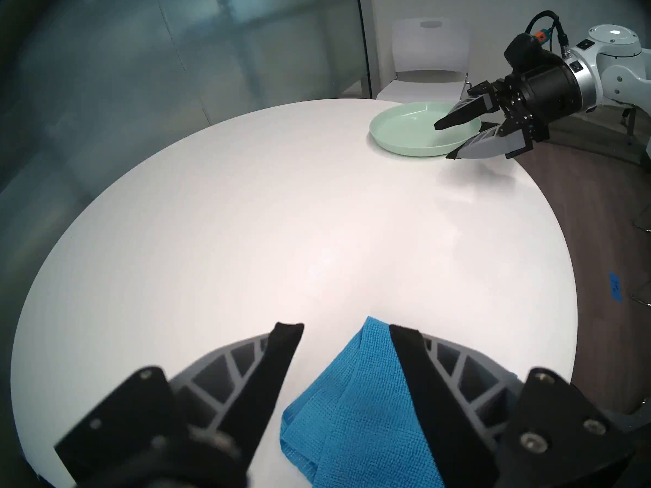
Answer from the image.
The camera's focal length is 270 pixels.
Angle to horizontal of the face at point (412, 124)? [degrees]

3

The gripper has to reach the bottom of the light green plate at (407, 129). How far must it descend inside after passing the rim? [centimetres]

1.7

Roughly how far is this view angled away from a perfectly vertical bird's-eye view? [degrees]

46

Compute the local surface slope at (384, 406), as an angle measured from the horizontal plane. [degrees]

29

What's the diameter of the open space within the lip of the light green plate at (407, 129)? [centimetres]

16.9

